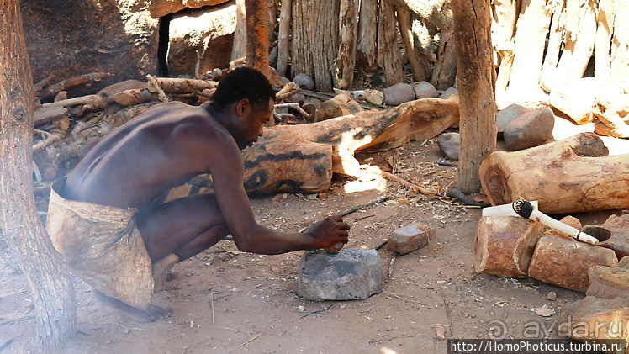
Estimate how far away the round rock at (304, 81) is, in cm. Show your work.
Edge pixels: (295, 75), (313, 89)
True span ≈ 37.5 cm
Apparent span = sqrt((313 - 295)^2 + (89 - 75)^2) = 23 px
Focal length ≈ 500 px
Distance from the camera = focal length * true span / apparent span = 500 * 37.5 / 23 = 815.2 cm
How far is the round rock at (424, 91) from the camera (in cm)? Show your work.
Edge pixels: (413, 90), (437, 90)
True span ≈ 34.3 cm
Apparent span = 437 - 413 = 24 px
Distance from the camera = focal length * true span / apparent span = 500 * 34.3 / 24 = 714.6 cm
